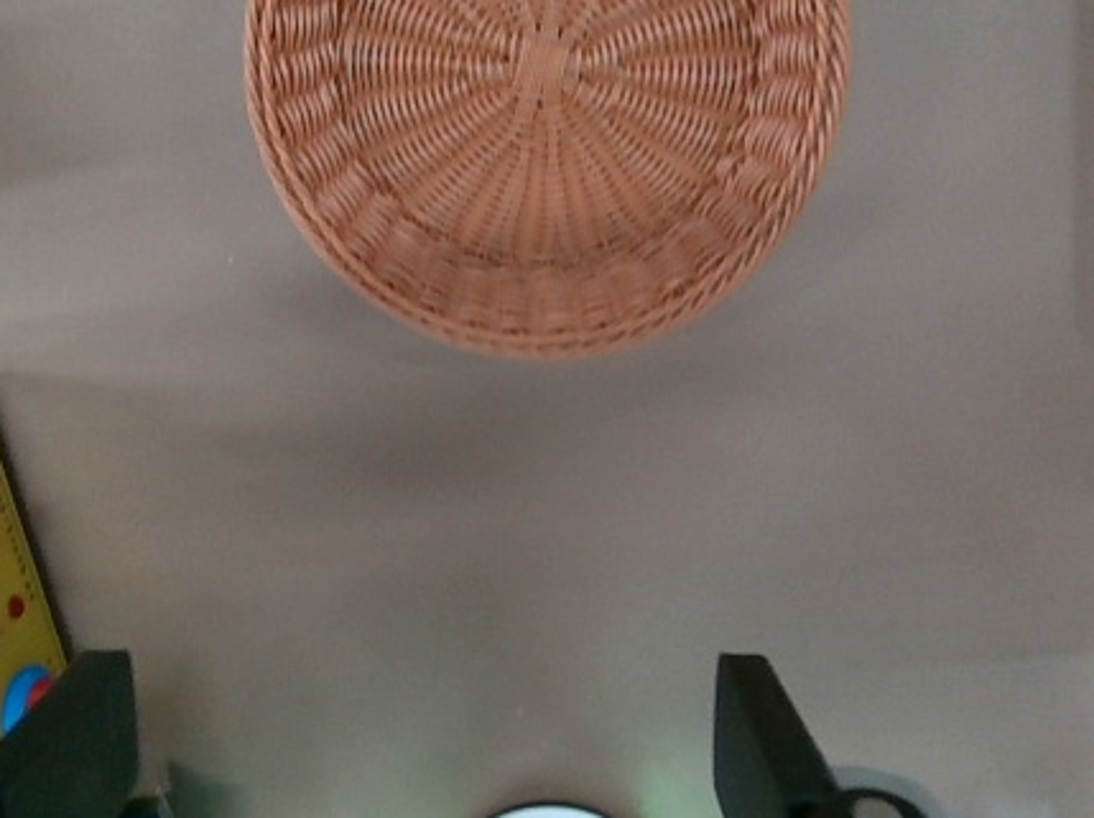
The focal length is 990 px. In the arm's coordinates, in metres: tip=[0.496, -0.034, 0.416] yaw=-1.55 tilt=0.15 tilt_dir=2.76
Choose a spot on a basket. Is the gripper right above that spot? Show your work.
Basket: at (547, 44)
Spot straight below the gripper: (523, 229)
Gap right in the picture ≈ 0.013 m
Gap up in the picture ≈ 0.097 m
Picture right, in the arm's axes = (cos(yaw), sin(yaw)) = (cos(-1.55), sin(-1.55)) = (0.021, -1.000)
Picture up, in the arm's axes = (-sin(yaw), cos(yaw)) = (1.000, 0.021)
Move = gap right × picture right + gap up × picture up = 0.013 × (0.021, -1.000) + 0.097 × (1.000, 0.021) = (0.097, -0.011) m
Goal = tip + move = (0.496, -0.034) + (0.097, -0.011) = (0.593, -0.045) m
Distance to move = √(0.097² + (-0.011)²) = 0.098 m
Lined up (within 0.02 m)? 0.098 ≥ 0.02, so no
